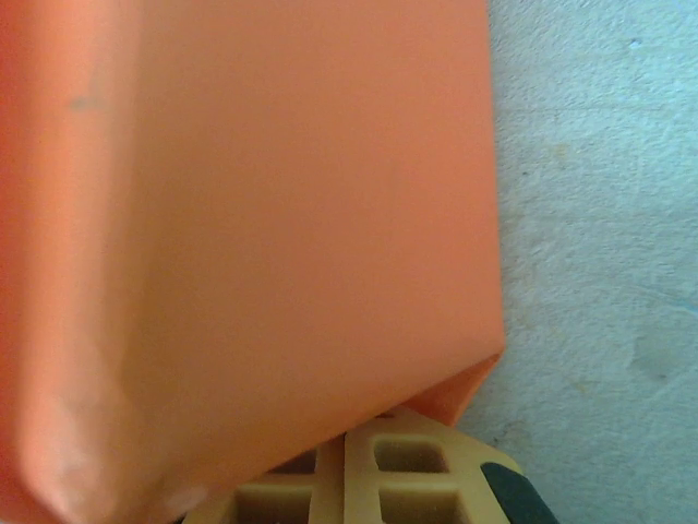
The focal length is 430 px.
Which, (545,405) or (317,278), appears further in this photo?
(545,405)

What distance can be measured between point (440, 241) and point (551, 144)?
2.9cm

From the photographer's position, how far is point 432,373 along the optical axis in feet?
0.213

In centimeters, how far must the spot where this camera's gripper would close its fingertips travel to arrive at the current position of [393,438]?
3.1

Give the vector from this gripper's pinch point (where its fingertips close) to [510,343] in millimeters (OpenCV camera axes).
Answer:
(29, -19, -16)

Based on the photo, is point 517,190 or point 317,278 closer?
point 317,278

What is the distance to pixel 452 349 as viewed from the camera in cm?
6.7

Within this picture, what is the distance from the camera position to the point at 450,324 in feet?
0.220

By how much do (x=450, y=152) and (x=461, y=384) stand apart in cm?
4.0

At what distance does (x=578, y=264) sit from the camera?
0.073m

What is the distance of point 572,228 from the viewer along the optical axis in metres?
0.074

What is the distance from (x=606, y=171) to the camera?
0.233 feet

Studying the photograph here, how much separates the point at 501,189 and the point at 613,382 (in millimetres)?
38

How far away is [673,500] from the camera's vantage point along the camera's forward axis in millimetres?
64

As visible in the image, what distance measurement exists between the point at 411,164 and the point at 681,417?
56mm

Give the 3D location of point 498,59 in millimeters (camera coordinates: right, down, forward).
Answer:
(29, -38, 82)

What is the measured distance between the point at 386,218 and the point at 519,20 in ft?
0.167

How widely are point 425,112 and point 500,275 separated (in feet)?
0.102

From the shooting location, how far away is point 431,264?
0.216ft

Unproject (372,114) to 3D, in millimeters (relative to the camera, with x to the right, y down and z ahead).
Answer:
(4, -21, 61)

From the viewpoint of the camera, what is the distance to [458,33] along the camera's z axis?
0.074 meters

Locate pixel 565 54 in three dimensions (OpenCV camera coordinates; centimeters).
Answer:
(3.9, -3.6, 7.5)
